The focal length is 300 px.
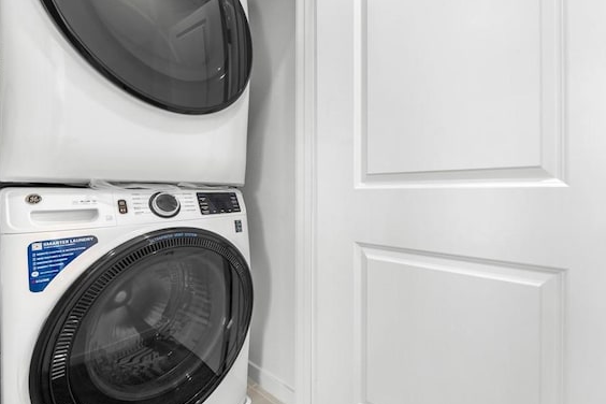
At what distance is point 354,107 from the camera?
893 mm

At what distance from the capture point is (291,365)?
1198 millimetres

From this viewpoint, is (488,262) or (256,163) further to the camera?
(256,163)

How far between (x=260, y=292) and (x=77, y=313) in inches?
28.2

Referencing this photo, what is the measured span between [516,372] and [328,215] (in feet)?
1.99

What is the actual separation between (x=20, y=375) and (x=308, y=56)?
1111mm

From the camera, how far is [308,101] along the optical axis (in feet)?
3.27

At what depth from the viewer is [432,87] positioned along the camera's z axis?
0.74 m

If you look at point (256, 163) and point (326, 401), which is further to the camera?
point (256, 163)

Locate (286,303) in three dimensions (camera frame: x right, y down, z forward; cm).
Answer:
(-7, 41, 122)

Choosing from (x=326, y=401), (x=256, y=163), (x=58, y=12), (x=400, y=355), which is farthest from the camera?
(x=256, y=163)

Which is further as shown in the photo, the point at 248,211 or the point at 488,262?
the point at 248,211

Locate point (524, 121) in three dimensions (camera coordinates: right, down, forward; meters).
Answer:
(0.48, -0.18, 0.62)

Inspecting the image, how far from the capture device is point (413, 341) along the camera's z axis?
2.66 feet

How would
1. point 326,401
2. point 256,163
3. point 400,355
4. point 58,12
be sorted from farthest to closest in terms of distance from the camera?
point 256,163 > point 326,401 > point 400,355 > point 58,12

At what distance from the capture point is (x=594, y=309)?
0.57 meters

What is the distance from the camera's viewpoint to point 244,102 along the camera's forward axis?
40.5 inches

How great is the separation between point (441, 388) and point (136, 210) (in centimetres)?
93

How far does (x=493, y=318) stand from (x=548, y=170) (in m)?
0.35

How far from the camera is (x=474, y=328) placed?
709mm

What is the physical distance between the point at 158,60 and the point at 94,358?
0.79 m

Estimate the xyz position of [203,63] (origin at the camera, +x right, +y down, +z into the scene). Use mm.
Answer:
(-300, -421, 897)

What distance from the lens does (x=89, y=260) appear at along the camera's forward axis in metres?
0.72
